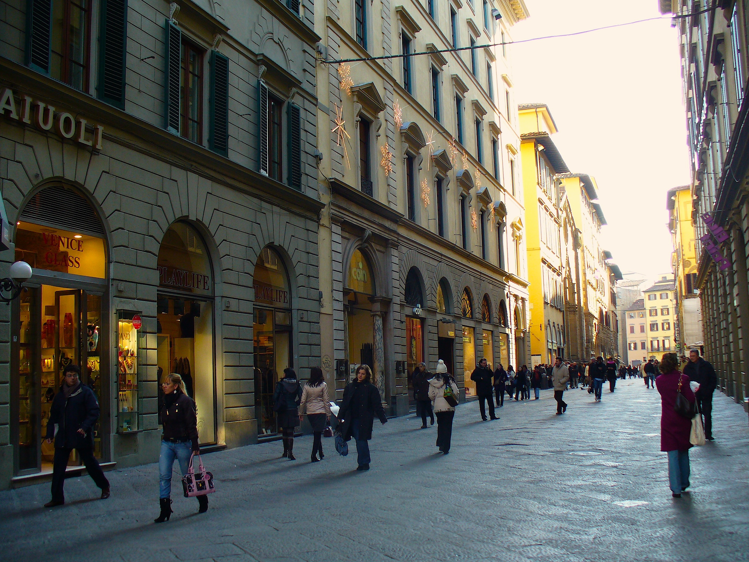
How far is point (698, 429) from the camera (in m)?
9.330
